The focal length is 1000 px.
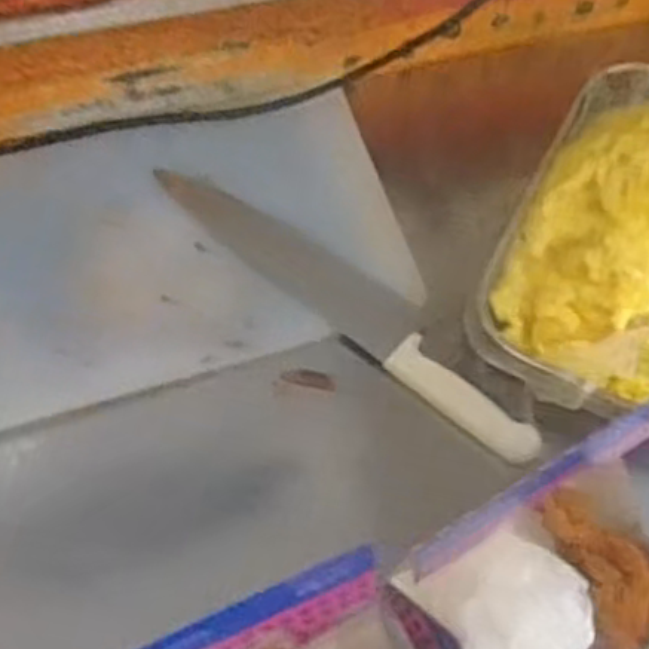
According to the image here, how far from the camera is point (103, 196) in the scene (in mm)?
816

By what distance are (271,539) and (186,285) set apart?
21.6cm

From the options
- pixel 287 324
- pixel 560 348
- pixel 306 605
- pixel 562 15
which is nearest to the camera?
pixel 306 605

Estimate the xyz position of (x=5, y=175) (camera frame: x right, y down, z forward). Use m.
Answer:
(-0.260, -0.122, 0.824)

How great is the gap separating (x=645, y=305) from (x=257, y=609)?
342mm

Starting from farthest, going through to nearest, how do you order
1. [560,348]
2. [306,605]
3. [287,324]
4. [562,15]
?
[562,15]
[287,324]
[560,348]
[306,605]

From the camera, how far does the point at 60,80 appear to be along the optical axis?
790 mm

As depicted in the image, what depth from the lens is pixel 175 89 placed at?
83.1 cm

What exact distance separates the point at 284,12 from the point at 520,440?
0.38m

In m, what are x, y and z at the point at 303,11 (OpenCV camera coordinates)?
(-0.017, -0.249, 0.784)

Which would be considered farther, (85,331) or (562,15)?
(562,15)

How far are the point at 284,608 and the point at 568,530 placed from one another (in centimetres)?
21.1

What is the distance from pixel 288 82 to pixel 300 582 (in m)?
0.47

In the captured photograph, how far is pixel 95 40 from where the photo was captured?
75.5 centimetres

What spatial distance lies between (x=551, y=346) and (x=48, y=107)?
17.54 inches

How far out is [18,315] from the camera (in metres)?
0.77

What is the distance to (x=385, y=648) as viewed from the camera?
0.64 metres

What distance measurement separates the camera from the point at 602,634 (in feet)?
2.04

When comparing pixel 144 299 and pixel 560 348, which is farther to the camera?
pixel 144 299

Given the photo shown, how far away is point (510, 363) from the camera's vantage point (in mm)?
702

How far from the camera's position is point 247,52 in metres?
0.81

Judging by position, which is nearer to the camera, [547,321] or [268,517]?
[547,321]

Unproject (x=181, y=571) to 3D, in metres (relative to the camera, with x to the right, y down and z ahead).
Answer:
(-0.108, 0.188, 0.783)
